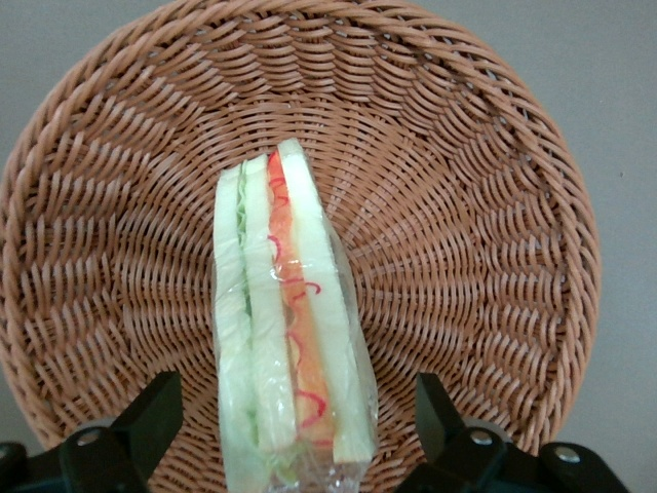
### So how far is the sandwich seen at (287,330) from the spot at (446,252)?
4.8 inches

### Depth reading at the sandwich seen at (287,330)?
5.5 inches

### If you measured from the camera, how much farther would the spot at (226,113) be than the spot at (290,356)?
3.3 inches

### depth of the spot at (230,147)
8.6 inches

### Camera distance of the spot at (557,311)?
7.7 inches

